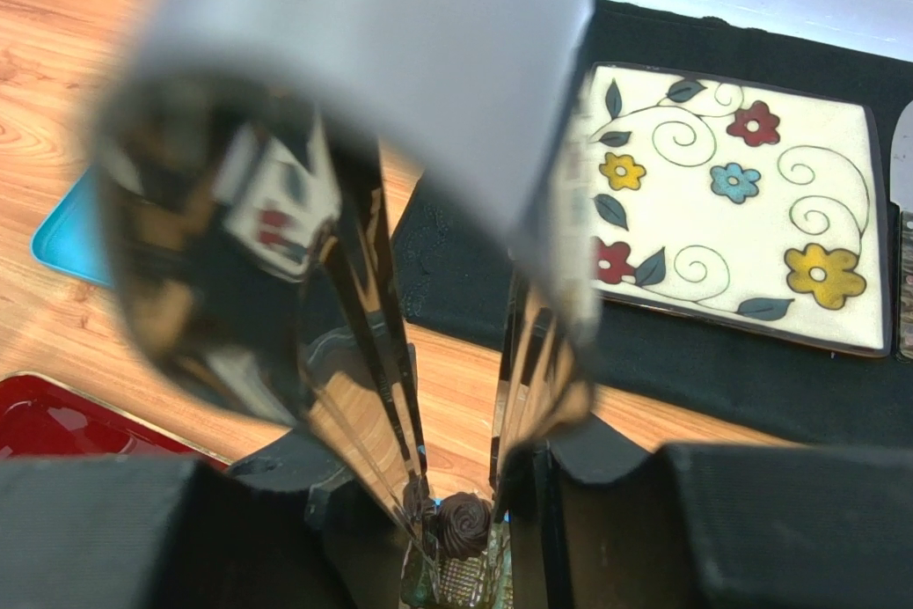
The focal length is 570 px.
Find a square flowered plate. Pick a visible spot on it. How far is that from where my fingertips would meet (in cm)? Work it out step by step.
Where the fingertips would meet: at (453, 360), depth ≈ 14.9 cm
Square flowered plate: at (734, 192), depth ≈ 39.9 cm
Ahead = object depth − fingertip depth = 39.9 − 14.9 = 25.0 cm
Right of the fingertips ≈ 19.7 cm
Down from the fingertips ≈ -9.0 cm
Distance = √(ahead² + right² + down²) = √(25.0² + 19.7² + (-9.0)²) = 33.1 cm
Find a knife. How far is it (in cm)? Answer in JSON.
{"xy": [908, 231], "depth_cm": 38.2}
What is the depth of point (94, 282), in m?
0.396
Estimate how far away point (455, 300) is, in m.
0.366
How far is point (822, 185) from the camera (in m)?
0.397
